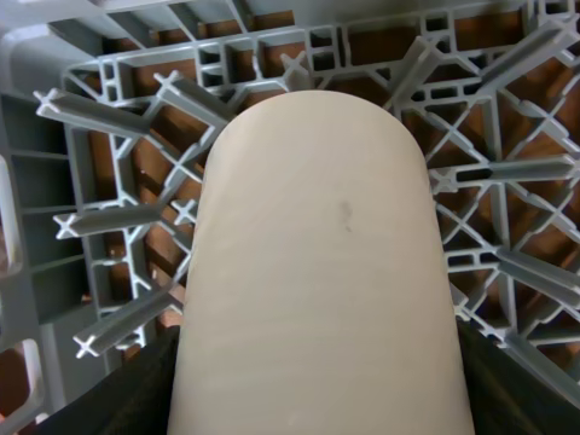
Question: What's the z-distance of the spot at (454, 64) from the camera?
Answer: 22.3 centimeters

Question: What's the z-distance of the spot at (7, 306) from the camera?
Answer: 19.7 centimeters

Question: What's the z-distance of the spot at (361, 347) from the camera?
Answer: 6.5 centimeters

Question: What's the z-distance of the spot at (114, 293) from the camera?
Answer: 26.6 centimeters

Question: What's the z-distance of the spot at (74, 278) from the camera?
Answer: 24.4 centimeters

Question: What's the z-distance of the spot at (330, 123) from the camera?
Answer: 9.0 centimeters

